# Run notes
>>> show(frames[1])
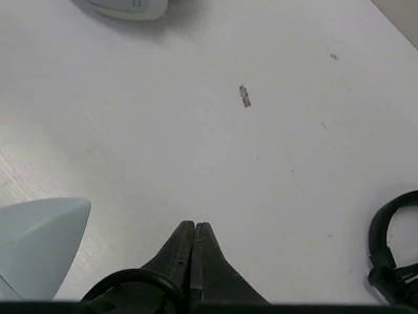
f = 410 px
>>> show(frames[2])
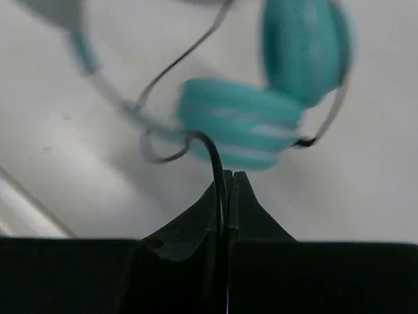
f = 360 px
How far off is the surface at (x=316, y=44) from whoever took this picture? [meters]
0.21 meters
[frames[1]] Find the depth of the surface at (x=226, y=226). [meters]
0.46 meters
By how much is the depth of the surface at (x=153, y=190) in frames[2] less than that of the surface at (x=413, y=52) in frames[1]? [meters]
0.26 meters
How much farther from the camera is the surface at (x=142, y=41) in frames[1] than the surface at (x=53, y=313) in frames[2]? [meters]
0.49 meters
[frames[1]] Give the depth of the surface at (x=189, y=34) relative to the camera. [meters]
0.55 meters
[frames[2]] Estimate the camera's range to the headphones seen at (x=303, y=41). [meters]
0.22 meters
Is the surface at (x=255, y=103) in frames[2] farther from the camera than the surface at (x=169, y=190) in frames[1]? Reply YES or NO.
NO
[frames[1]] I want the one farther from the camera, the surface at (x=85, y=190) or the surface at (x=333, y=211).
The surface at (x=333, y=211)
